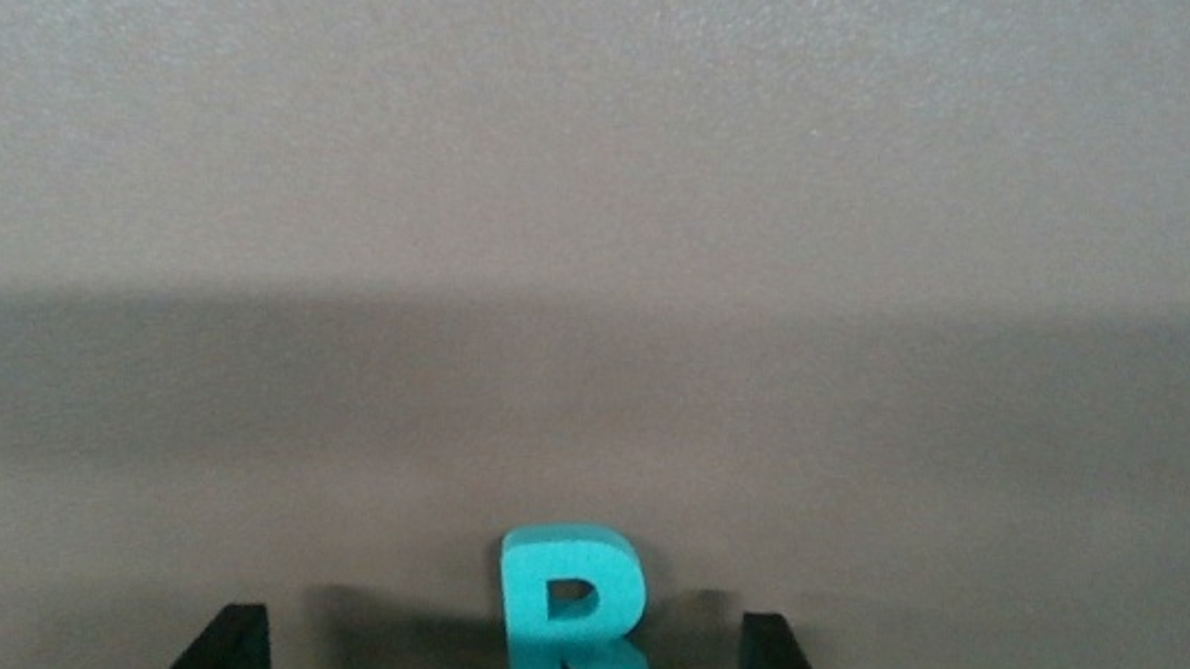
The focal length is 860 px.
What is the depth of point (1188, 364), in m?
0.148
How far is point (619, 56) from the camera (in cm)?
13.9
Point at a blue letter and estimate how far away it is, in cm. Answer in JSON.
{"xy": [555, 632], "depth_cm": 15.1}
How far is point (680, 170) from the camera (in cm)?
14.3
